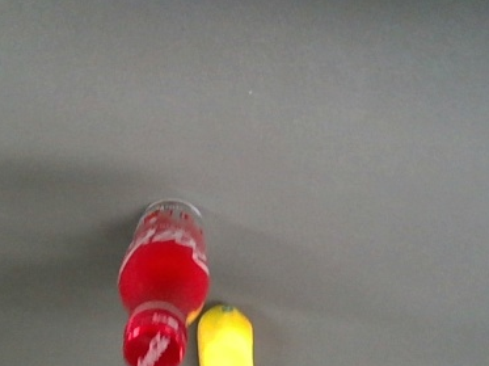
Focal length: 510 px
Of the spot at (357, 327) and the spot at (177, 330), the spot at (357, 327) is lower.
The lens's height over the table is 369 mm.
